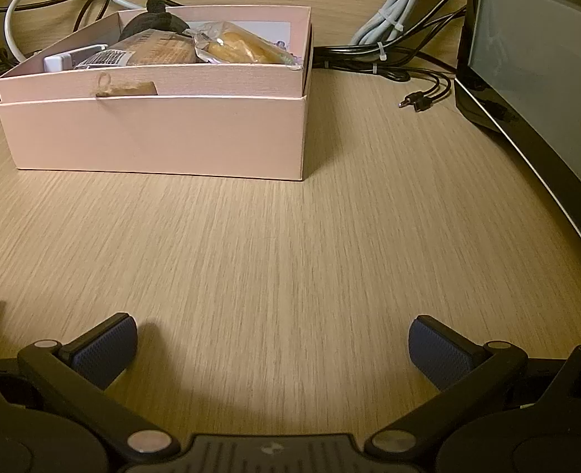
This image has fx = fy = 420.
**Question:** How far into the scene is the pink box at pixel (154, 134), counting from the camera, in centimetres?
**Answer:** ~22.3 cm

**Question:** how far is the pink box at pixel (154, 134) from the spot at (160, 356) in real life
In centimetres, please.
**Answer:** ~13.0 cm

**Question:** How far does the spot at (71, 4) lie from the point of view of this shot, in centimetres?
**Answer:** ~36.1 cm

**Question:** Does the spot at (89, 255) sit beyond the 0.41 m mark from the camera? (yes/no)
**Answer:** no

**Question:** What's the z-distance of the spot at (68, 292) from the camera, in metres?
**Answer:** ~0.169 m

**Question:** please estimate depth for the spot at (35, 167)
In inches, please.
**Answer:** ~9.6 in

